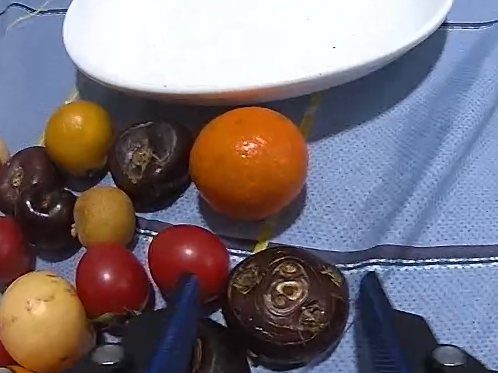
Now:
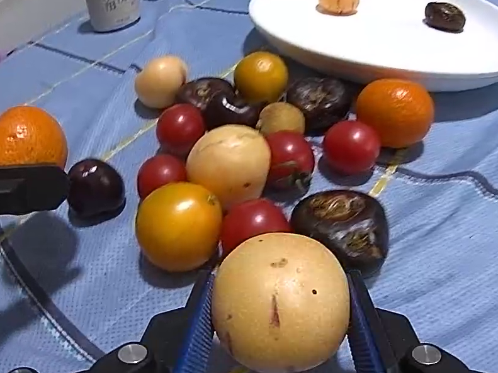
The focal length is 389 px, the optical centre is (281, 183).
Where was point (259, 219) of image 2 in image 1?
out of view
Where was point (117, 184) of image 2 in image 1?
out of view
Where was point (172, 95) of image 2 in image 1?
out of view
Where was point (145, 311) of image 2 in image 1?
out of view
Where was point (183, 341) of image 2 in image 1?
on the gripper
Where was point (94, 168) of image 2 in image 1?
out of view
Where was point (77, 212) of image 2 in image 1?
out of view
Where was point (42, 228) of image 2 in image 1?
out of view
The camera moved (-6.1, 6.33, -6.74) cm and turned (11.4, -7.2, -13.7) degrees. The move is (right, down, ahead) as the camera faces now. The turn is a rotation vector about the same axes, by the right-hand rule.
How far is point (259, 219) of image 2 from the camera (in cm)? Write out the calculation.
In image 1: out of view, so can't triangulate
Depth by eye ~ 15.6 cm
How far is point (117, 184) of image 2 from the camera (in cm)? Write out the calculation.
In image 1: out of view, so can't triangulate
Depth by eye ~ 19.2 cm
